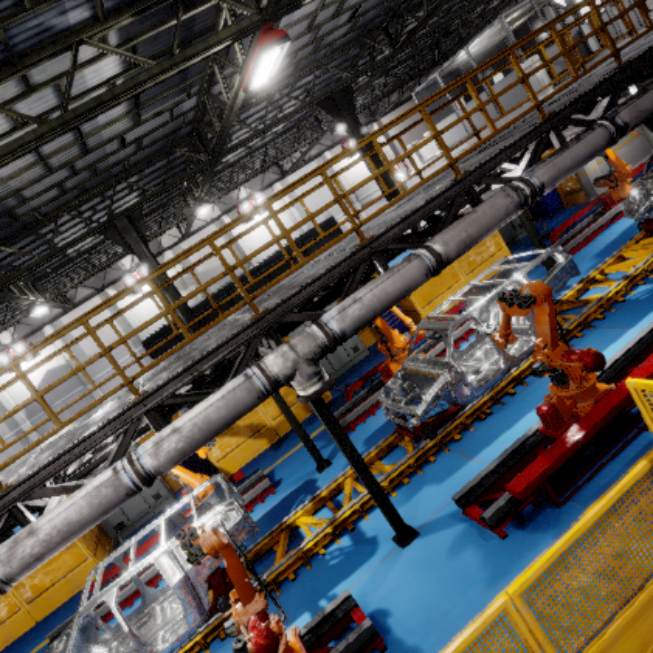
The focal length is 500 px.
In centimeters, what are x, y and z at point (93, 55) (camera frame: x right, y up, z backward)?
(-392, 454, -800)

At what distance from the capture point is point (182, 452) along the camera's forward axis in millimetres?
6174

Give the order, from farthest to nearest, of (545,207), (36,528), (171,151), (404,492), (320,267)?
1. (545,207)
2. (171,151)
3. (404,492)
4. (320,267)
5. (36,528)

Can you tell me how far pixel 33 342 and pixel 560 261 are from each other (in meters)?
27.0

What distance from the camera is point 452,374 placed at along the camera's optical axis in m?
9.49

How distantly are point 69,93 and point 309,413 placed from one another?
10.7m

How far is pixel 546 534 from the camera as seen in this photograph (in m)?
6.57

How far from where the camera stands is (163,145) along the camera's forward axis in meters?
14.6

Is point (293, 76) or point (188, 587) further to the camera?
point (293, 76)

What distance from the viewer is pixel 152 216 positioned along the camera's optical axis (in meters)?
23.4

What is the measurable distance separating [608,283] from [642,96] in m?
4.18

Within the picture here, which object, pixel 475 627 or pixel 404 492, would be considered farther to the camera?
pixel 404 492

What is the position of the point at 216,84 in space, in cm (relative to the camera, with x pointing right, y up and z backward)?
(-287, 621, -1251)

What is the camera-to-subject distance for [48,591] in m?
12.8

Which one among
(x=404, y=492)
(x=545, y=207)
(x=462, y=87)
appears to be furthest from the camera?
(x=462, y=87)

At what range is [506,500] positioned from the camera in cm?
691

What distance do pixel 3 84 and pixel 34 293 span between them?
14652 mm

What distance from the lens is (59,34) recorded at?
6.99m

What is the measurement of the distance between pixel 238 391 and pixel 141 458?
1.44m

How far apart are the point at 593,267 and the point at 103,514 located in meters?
12.6

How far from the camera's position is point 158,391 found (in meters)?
6.59

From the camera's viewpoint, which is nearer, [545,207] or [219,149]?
[219,149]

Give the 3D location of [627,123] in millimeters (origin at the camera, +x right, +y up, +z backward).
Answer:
(4895, 3337, -8525)
